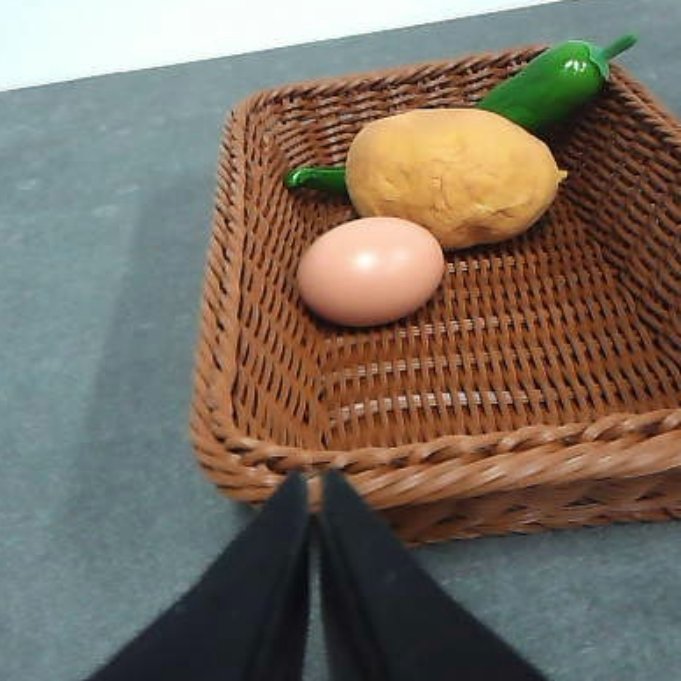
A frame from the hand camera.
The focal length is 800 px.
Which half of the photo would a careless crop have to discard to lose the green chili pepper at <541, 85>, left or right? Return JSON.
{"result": "right"}

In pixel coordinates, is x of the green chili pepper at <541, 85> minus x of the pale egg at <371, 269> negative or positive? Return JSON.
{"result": "positive"}

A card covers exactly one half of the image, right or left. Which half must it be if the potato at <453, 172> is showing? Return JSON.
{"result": "left"}

